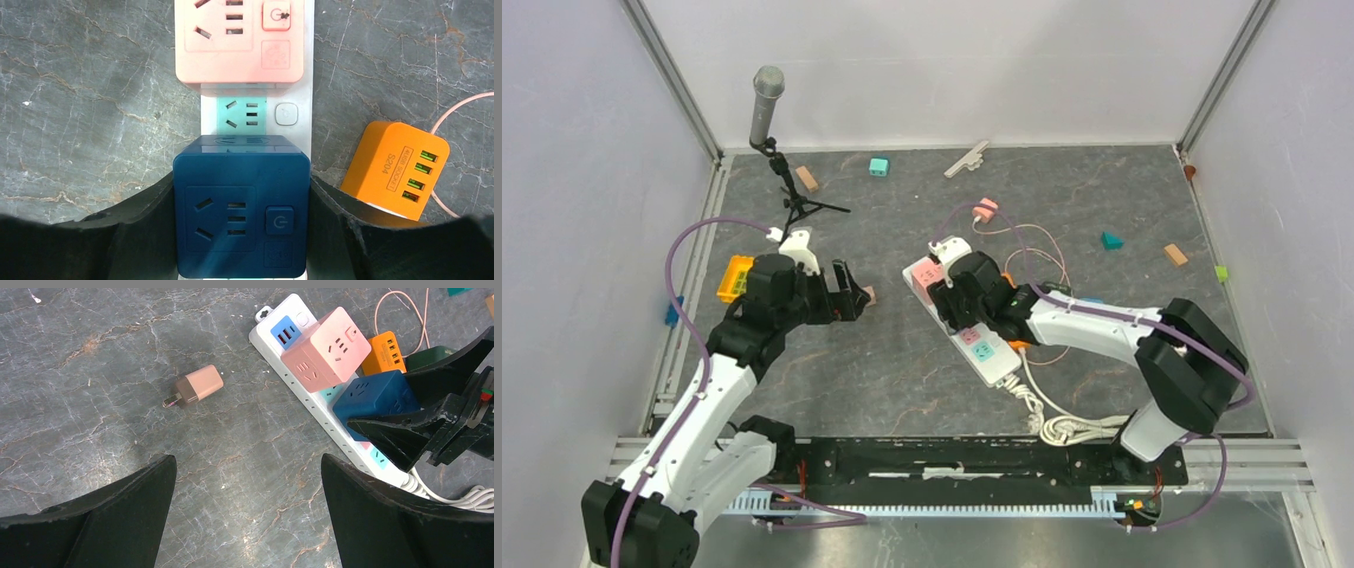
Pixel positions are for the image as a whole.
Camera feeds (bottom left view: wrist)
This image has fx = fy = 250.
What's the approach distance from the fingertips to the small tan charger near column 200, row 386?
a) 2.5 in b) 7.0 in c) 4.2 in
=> c) 4.2 in
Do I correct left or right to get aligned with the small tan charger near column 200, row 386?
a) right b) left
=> b) left
